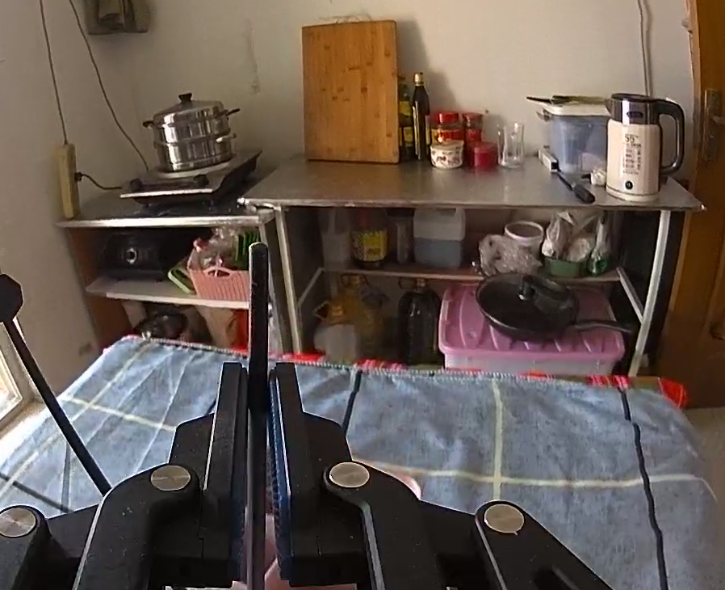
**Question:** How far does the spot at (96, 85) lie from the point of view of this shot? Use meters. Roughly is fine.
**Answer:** around 1.40 meters

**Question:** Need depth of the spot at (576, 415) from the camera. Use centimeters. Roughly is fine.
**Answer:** around 51 centimeters

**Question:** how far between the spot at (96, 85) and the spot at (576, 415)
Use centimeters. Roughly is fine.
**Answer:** around 167 centimeters

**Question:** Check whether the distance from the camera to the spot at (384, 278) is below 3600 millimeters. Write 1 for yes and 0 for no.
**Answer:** 1

